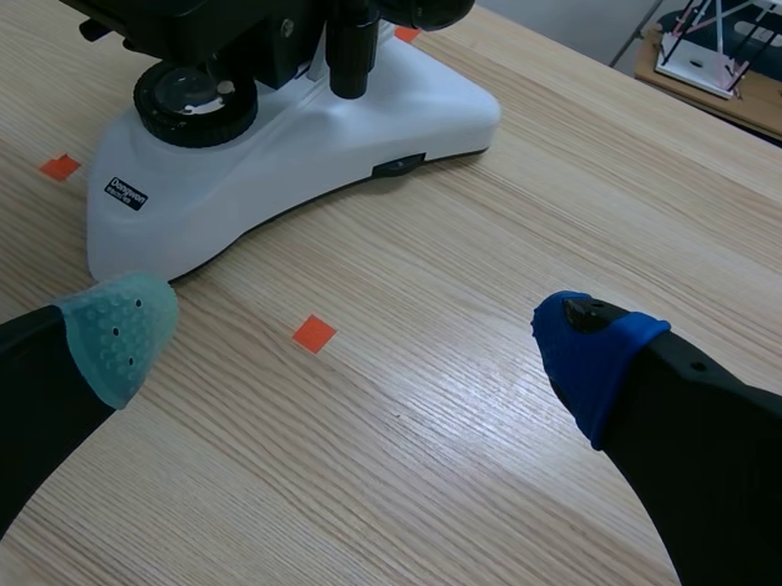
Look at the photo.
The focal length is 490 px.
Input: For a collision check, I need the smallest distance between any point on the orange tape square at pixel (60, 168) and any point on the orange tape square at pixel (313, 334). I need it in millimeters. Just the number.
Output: 196
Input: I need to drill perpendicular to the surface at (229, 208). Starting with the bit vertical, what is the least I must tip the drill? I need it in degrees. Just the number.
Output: 84
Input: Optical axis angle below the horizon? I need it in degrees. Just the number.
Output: 60
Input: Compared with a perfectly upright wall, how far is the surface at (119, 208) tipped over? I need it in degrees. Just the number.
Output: 68
